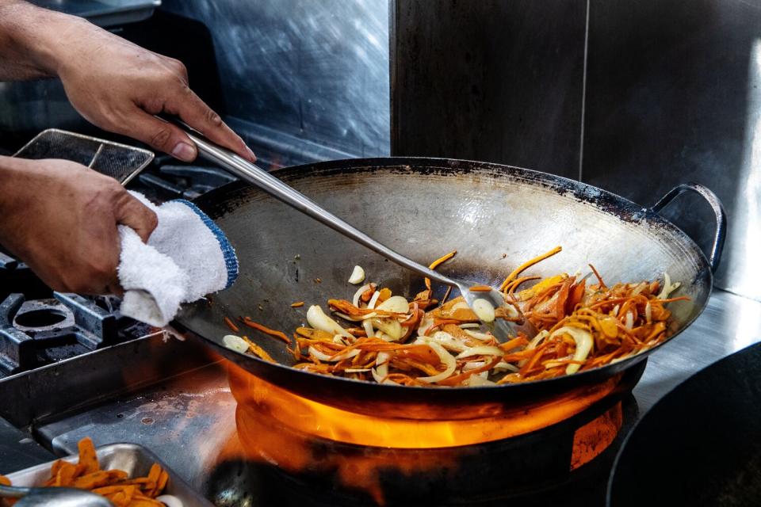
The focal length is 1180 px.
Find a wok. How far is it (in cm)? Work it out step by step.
Location: (425, 234)
Edge pixels: (183, 309), (722, 242)
Span in the image = sqrt((722 - 183)^2 + (309 - 242)^2) = 543 px
Real span ≈ 52.5 cm
Distance from the camera = focal length * real span / span in the image = 1180 * 52.5 / 543 = 114.1 cm
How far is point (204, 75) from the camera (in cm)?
168.3
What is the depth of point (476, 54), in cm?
139.0
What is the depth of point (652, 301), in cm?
99.9
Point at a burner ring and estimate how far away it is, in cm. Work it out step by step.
Location: (43, 316)
Edge pixels: (13, 318), (73, 314)
Span in the image = sqrt((73 - 13)^2 + (318 - 314)^2) = 60 px
Real span ≈ 5.9 cm
Distance from the camera = focal length * real span / span in the image = 1180 * 5.9 / 60 = 116.0 cm
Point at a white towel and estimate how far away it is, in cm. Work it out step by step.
Location: (173, 263)
Edge pixels: (121, 312), (213, 222)
Span in the image = sqrt((213 - 121)^2 + (312 - 222)^2) = 129 px
Real span ≈ 10.0 cm
Distance from the camera = focal length * real span / span in the image = 1180 * 10.0 / 129 = 91.5 cm
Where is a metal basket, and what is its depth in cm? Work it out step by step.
Location: (88, 154)
Edge pixels: (28, 142), (148, 163)
Span in the image = sqrt((148 - 28)^2 + (163 - 142)^2) = 122 px
Real span ≈ 14.2 cm
Distance from the camera = focal length * real span / span in the image = 1180 * 14.2 / 122 = 137.3 cm
